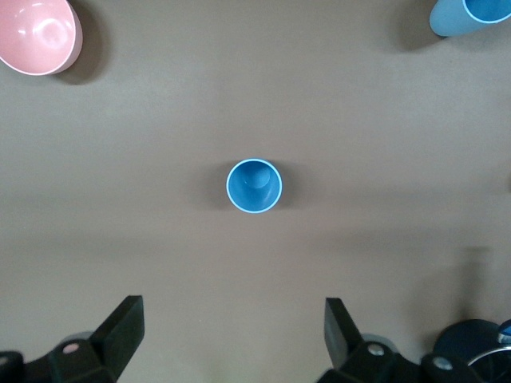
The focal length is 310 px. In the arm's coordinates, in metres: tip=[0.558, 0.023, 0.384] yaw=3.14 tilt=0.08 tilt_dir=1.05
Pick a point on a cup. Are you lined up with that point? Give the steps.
Cup: at (254, 181)
Spot straight below the gripper: (257, 186)
Gap right in the picture ≈ -0.006 m
Gap up in the picture ≈ 0.008 m
Picture right, in the arm's axes = (cos(yaw), sin(yaw)) = (cos(3.14), sin(3.14)) = (-1.000, 0.002)
Picture up, in the arm's axes = (-sin(yaw), cos(yaw)) = (-0.002, -1.000)
Move = gap right × picture right + gap up × picture up = -0.006 × (-1.000, 0.002) + 0.008 × (-0.002, -1.000) = (0.006, -0.008) m
Goal = tip + move = (0.558, 0.023) + (0.006, -0.008) = (0.564, 0.015) m
Distance to move = √(0.006² + (-0.008)²) = 0.010 m
Lined up (within 0.02 m)? 0.010 < 0.02, so yes
